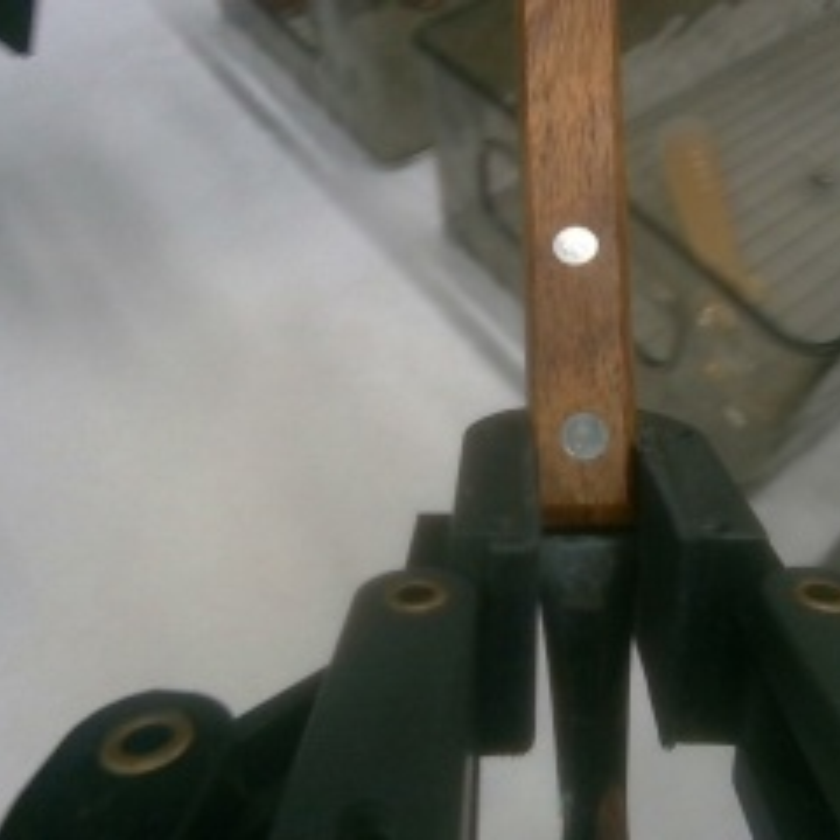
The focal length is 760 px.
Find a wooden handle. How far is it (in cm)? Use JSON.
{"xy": [579, 379], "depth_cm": 9.3}
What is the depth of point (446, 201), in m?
0.26
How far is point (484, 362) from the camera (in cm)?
25.3
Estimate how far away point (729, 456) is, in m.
0.21
